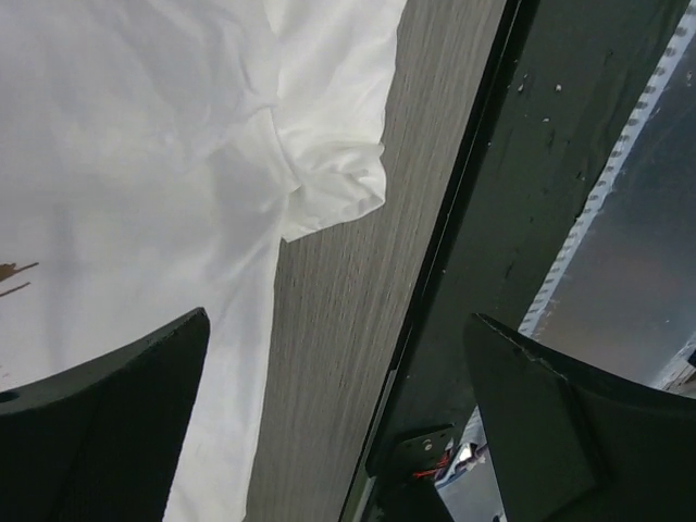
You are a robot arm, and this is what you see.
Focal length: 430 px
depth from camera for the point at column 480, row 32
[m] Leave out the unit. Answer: 0.205
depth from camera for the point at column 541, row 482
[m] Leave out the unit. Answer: 0.092
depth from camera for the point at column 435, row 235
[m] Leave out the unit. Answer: 0.274
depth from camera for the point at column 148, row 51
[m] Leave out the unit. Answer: 0.157
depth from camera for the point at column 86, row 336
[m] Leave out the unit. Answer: 0.215
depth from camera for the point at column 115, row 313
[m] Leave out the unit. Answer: 0.214
